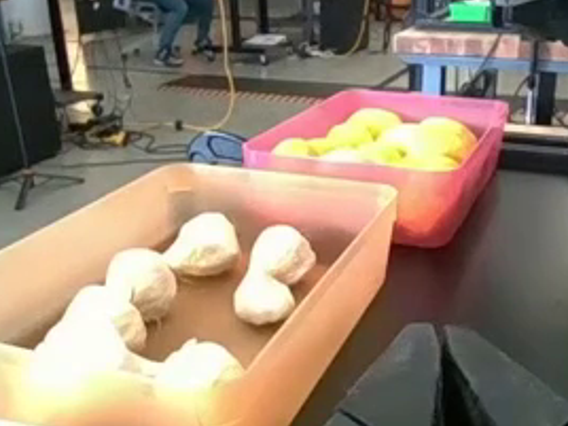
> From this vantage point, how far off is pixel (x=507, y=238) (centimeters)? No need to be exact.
Pixel (x=507, y=238) sits about 54 cm away.
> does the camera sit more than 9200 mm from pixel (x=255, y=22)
no
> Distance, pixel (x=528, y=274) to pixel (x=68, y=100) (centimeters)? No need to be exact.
394 cm or so.
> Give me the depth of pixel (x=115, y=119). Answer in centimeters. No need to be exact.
Roughly 419 cm from the viewpoint.
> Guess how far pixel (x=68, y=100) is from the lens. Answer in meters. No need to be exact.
Pixel (x=68, y=100) sits about 4.11 m away.
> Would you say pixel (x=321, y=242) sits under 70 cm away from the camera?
yes
